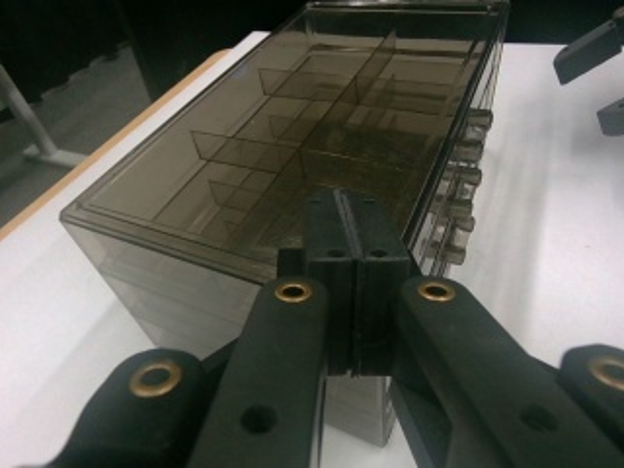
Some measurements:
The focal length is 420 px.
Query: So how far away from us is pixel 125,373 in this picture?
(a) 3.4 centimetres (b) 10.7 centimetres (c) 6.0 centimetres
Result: c
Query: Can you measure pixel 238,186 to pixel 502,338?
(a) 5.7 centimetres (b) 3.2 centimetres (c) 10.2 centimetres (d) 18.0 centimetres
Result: d
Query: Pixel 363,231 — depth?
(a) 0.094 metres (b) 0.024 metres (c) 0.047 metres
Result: a
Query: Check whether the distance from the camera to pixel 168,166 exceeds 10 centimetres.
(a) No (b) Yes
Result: b
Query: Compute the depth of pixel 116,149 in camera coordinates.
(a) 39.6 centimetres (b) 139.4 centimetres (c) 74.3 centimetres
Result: a
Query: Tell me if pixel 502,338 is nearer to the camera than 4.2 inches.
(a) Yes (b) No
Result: a
